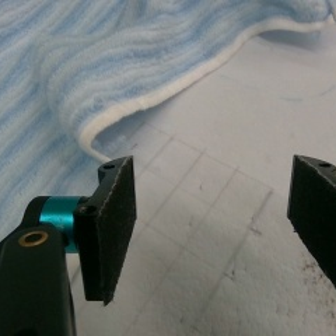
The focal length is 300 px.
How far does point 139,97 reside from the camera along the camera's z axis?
176 millimetres

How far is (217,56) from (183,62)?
0.080 feet

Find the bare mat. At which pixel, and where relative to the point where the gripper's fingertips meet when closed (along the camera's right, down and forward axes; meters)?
(221, 210), offset (0.011, 0.011, 0.028)

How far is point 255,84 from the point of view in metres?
0.186

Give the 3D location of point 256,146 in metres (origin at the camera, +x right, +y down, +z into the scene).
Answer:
(0.047, -0.012, 0.160)

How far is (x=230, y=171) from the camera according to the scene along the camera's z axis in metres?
0.152

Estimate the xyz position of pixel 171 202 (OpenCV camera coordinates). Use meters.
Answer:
(0.002, 0.016, 0.143)

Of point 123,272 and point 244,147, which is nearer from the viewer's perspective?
point 123,272

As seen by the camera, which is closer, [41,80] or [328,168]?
[328,168]

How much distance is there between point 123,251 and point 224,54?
16.1 cm

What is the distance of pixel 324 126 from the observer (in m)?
0.165

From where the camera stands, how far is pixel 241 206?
0.461ft

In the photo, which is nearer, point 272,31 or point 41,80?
point 41,80

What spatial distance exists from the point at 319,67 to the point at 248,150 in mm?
86

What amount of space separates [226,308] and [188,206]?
0.046 meters

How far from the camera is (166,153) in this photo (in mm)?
159

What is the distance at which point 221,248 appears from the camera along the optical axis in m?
0.130

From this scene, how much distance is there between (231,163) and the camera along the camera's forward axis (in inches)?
6.08
